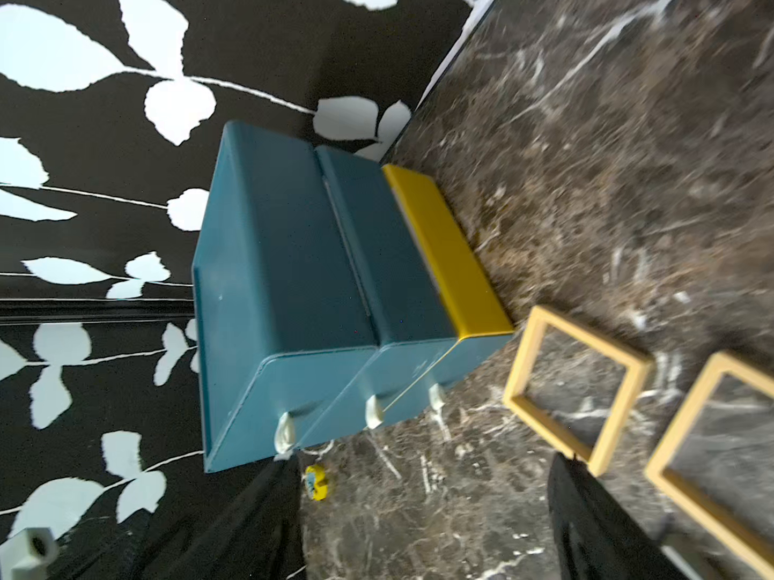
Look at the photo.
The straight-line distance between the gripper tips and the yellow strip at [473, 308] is 22.5 cm.
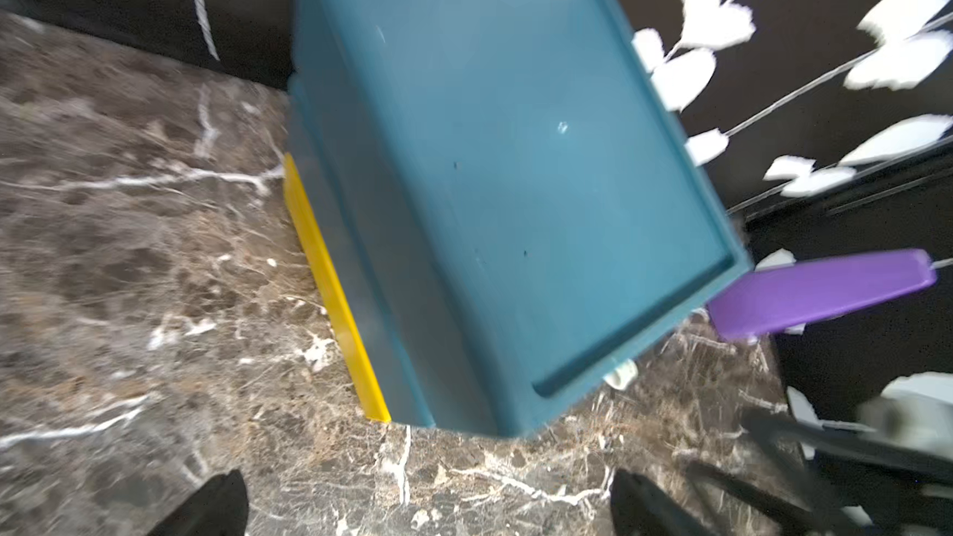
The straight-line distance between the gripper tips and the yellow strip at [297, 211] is 25.5 cm.
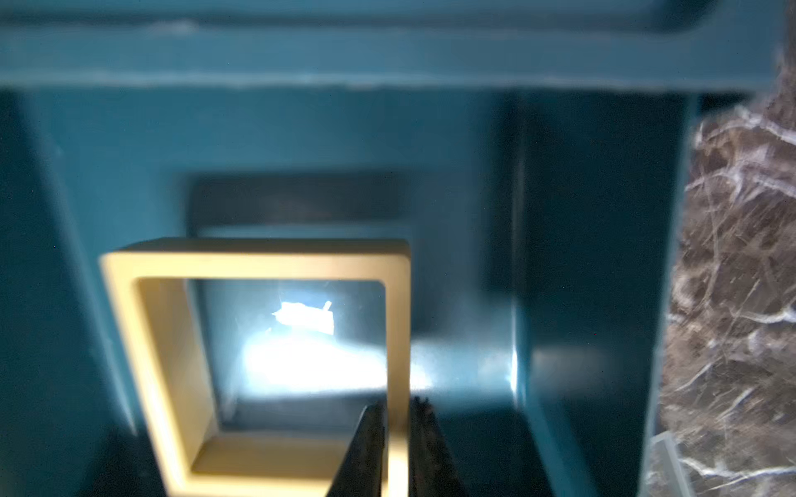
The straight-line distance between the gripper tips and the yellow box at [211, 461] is 7.4 cm.
